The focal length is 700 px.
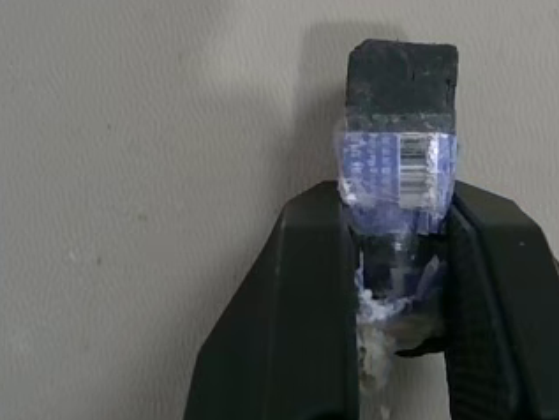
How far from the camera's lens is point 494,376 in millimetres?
66

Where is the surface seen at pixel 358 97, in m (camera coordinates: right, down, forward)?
(0.010, -0.015, 0.090)

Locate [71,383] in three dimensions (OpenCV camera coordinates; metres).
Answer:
(-0.029, 0.025, 0.105)

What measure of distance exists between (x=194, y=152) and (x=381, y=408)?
46mm

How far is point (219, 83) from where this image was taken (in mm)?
109

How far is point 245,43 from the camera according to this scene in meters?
0.110

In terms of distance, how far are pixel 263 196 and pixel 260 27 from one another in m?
0.027

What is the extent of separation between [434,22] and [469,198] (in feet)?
0.119

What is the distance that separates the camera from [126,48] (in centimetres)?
11.0

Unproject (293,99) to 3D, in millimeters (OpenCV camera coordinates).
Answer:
(2, -17, 109)

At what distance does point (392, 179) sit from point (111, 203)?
0.044m

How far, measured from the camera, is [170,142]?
10.8cm

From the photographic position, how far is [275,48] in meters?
0.110

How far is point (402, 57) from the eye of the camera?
0.091m

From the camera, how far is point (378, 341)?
0.088 metres

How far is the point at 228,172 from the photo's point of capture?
4.25 inches

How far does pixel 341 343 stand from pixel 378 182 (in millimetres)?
27
